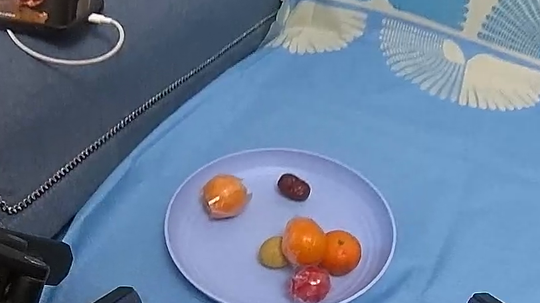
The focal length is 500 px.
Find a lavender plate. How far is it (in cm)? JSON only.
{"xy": [202, 257], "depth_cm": 41.5}
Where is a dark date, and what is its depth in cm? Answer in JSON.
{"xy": [293, 186], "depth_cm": 47.1}
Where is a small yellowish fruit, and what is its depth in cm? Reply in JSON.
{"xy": [271, 252], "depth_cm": 40.5}
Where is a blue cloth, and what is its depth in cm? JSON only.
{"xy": [475, 164], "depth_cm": 54.7}
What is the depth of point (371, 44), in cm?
74.1
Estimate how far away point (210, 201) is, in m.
0.436
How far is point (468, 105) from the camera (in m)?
0.639
